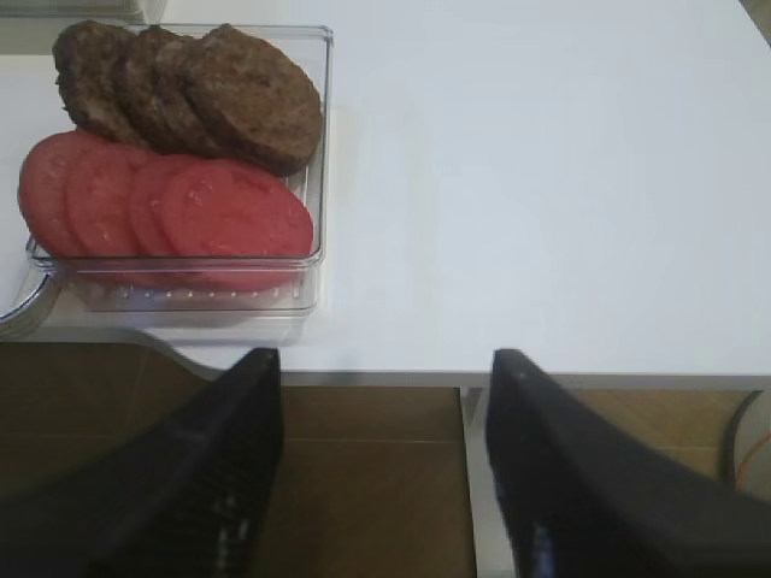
Input: How far past the fingertips, in the pointing direction, is the red tomato slice at pixel (49, 161)?
[A] 0.17 metres
[B] 0.09 metres
[C] 0.34 metres
[D] 0.05 metres
Output: [A] 0.17 metres
Input: The red tomato slice at pixel (49, 161) — how much sideways and how much up or down to line up?
[A] left by 0.16 metres, up by 0.01 metres
[B] right by 0.16 metres, up by 0.01 metres
Output: [A] left by 0.16 metres, up by 0.01 metres
